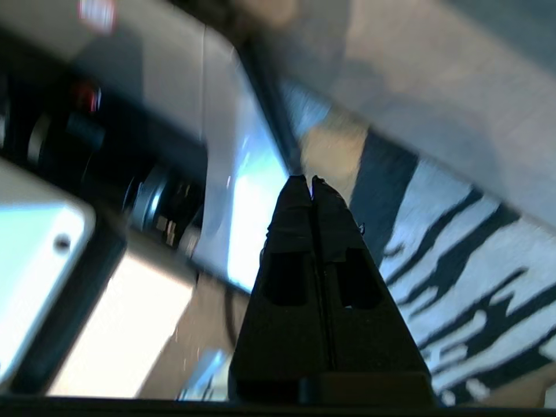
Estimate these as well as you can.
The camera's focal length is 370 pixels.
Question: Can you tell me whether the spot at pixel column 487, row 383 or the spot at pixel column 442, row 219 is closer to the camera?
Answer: the spot at pixel column 442, row 219

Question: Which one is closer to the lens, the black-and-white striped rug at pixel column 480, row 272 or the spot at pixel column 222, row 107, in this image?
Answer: the spot at pixel column 222, row 107

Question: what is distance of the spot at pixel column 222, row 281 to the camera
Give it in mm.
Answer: 429 millimetres

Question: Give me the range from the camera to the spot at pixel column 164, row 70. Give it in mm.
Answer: 315 millimetres

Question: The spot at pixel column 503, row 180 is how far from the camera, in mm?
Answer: 571 millimetres

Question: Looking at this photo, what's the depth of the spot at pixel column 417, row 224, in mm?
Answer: 632 millimetres

